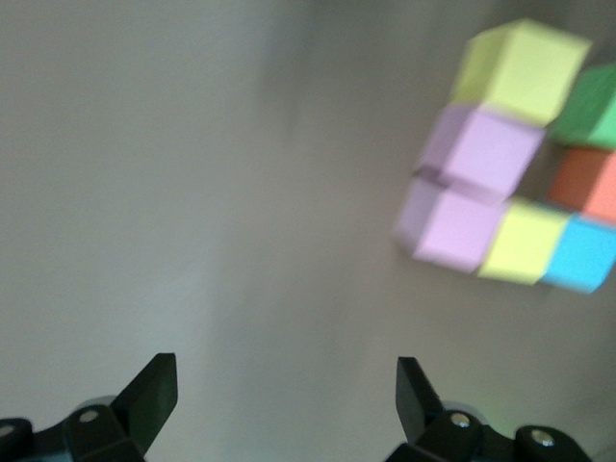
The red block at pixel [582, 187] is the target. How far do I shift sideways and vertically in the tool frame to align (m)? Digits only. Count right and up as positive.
[0.254, 0.090]
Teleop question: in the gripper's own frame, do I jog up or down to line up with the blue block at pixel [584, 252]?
up
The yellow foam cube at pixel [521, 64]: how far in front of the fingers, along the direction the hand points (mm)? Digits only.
127
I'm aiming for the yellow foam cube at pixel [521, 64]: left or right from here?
right
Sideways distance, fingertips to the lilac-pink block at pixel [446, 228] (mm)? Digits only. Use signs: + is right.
123
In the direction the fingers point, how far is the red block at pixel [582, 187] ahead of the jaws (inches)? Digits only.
7.0
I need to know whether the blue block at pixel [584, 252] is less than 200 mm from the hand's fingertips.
Nope.
